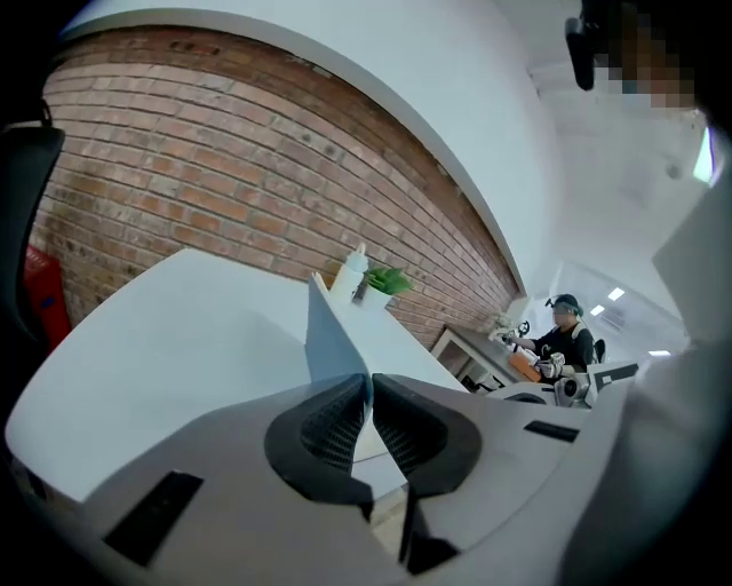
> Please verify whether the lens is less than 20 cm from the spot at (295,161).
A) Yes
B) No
B
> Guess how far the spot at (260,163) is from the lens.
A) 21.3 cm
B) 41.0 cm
B
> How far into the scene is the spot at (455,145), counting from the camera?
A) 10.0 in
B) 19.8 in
B
